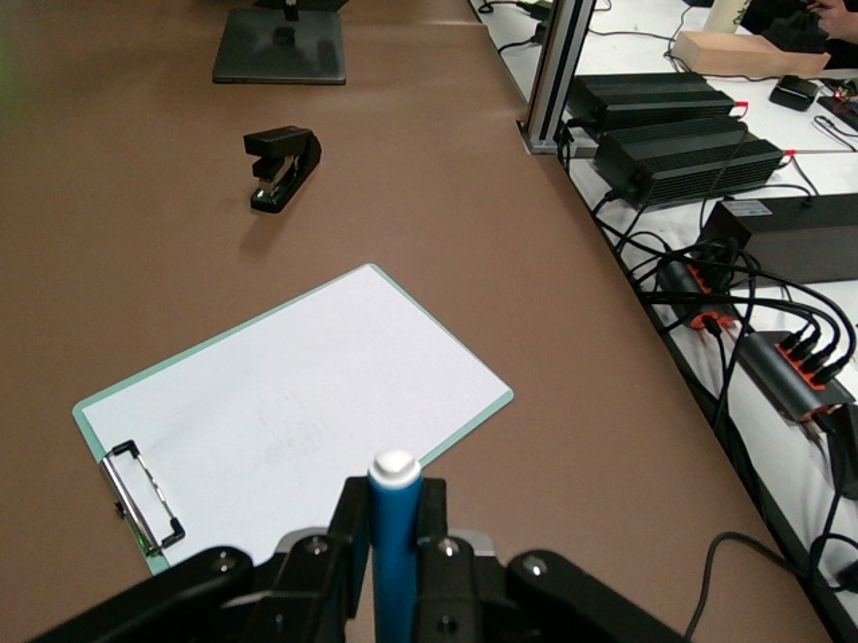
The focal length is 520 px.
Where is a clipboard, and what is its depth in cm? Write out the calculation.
Position in the image: (251, 425)
Edge pixels: (117, 507), (459, 343)
Size in pixels = sqrt((459 - 117)^2 + (507 - 343)^2) = 379 px
Actual size ≈ 31.0 cm
Depth = focal length * actual size / size in pixels = 520 * 31.0 / 379 = 42.5 cm
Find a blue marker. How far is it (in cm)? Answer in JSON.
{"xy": [394, 472], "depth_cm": 14.4}
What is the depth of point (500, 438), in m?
0.445
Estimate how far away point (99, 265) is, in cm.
53.4
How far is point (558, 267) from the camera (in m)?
0.606
